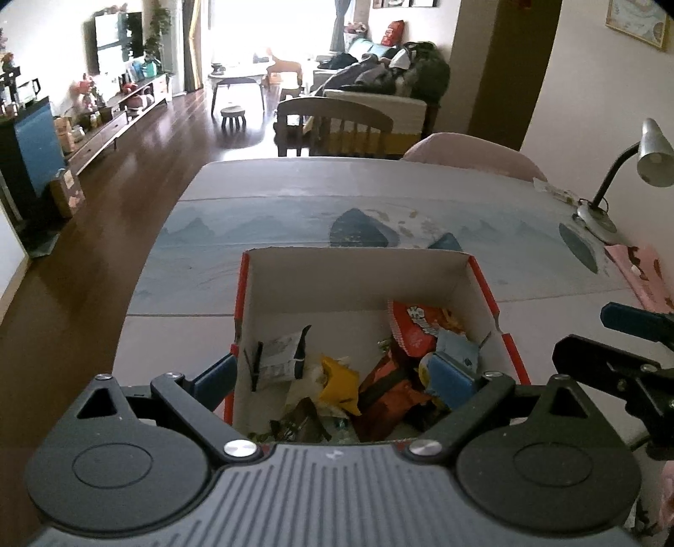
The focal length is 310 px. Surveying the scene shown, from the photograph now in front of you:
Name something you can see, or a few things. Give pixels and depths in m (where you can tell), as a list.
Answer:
- table (295, 202): 0.592 m
- pink cloth (644, 273)
- desk lamp (655, 155)

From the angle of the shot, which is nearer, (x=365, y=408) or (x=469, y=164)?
(x=365, y=408)

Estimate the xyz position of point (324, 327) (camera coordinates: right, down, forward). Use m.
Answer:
(-0.013, 0.061, 0.402)

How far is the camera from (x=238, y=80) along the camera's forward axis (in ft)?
9.221

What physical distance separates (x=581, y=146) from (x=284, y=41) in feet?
14.047

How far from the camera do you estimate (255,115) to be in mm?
3062

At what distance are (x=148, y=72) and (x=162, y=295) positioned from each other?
4.251m

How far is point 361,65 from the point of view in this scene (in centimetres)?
197.6

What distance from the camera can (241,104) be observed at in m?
3.051

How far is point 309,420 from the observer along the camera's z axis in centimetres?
27.7

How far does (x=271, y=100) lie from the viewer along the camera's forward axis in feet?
11.137

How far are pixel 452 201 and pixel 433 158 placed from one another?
37.0 cm

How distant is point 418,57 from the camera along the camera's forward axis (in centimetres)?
177.6

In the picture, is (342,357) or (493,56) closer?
(342,357)

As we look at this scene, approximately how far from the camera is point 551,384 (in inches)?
3.13

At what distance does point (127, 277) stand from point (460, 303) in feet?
5.186

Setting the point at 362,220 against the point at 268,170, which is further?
the point at 268,170

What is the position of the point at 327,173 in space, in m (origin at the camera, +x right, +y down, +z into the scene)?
(-0.014, -0.238, 0.683)
